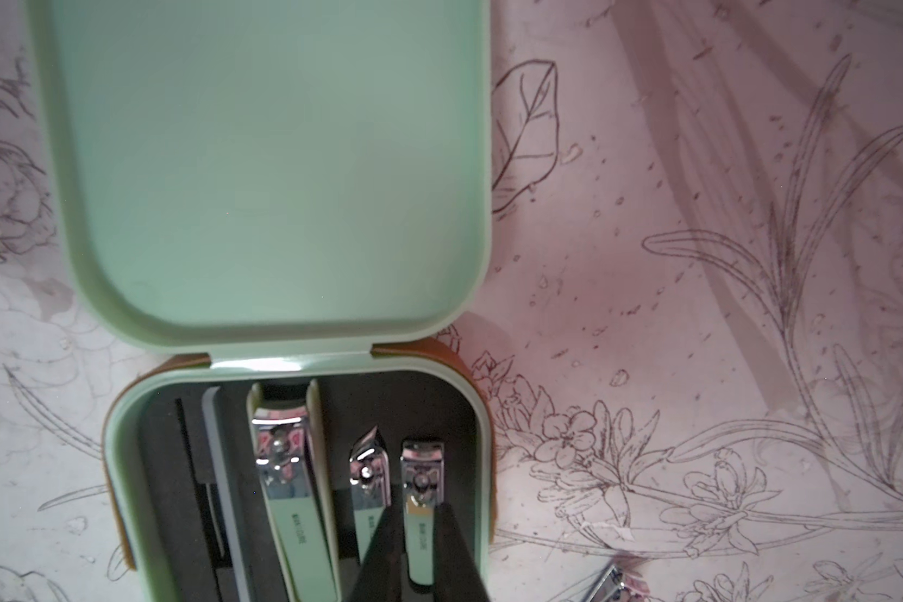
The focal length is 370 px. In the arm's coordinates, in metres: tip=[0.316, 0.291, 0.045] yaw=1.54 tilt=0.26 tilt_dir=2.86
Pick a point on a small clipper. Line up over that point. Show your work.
Small clipper: at (423, 469)
Where the gripper would land: (417, 482)
Offset right in the picture ≈ 0.002 m
Offset up in the picture ≈ 0.004 m
Picture right, in the arm's axes = (cos(yaw), sin(yaw)) = (cos(1.54), sin(1.54)) = (0.031, 1.000)
Picture up, in the arm's axes = (-sin(yaw), cos(yaw)) = (-1.000, 0.031)
Move = offset right × picture right + offset up × picture up = 0.002 × (0.031, 1.000) + 0.004 × (-1.000, 0.031) = (-0.004, 0.002) m
Goal = tip + move = (0.316, 0.291) + (-0.004, 0.002) = (0.312, 0.293) m
Distance to move = √((-0.004)² + 0.002²) = 0.004 m
Already lined up (within 0.02 m)? 0.004 < 0.02, so yes
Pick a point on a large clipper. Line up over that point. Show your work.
Large clipper: at (294, 509)
Where the gripper would land: (417, 482)
Offset right in the picture ≈ -0.037 m
Offset up in the picture ≈ -0.005 m
Picture right, in the arm's axes = (cos(yaw), sin(yaw)) = (cos(1.54), sin(1.54)) = (0.031, 1.000)
Picture up, in the arm's axes = (-sin(yaw), cos(yaw)) = (-1.000, 0.031)
Move = offset right × picture right + offset up × picture up = -0.037 × (0.031, 1.000) + (-0.005) × (-1.000, 0.031) = (0.004, -0.037) m
Goal = tip + move = (0.316, 0.291) + (0.004, -0.037) = (0.320, 0.254) m
Distance to move = √(0.004² + (-0.037)²) = 0.037 m
Already lined up (within 0.02 m)? 0.037 ≥ 0.02, so no
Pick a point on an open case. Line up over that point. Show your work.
Open case: at (121, 496)
Where the gripper would land: (417, 482)
Offset right in the picture ≈ -0.084 m
Offset up in the picture ≈ 0.000 m
Picture right, in the arm's axes = (cos(yaw), sin(yaw)) = (cos(1.54), sin(1.54)) = (0.031, 1.000)
Picture up, in the arm's axes = (-sin(yaw), cos(yaw)) = (-1.000, 0.031)
Move = offset right × picture right + offset up × picture up = -0.084 × (0.031, 1.000) + 0.000 × (-1.000, 0.031) = (-0.003, -0.084) m
Goal = tip + move = (0.316, 0.291) + (-0.003, -0.084) = (0.313, 0.207) m
Distance to move = √((-0.003)² + (-0.084)²) = 0.084 m
Already lined up (within 0.02 m)? 0.084 ≥ 0.02, so no
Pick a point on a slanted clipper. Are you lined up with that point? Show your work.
Slanted clipper: at (371, 479)
Where the gripper would land: (417, 482)
Offset right in the picture ≈ -0.014 m
Offset up in the picture ≈ 0.001 m
Picture right, in the arm's axes = (cos(yaw), sin(yaw)) = (cos(1.54), sin(1.54)) = (0.031, 1.000)
Picture up, in the arm's axes = (-sin(yaw), cos(yaw)) = (-1.000, 0.031)
Move = offset right × picture right + offset up × picture up = -0.014 × (0.031, 1.000) + 0.001 × (-1.000, 0.031) = (-0.001, -0.014) m
Goal = tip + move = (0.316, 0.291) + (-0.001, -0.014) = (0.315, 0.277) m
Distance to move = √((-0.001)² + (-0.014)²) = 0.014 m
Lined up (within 0.02 m)? 0.014 < 0.02, so yes
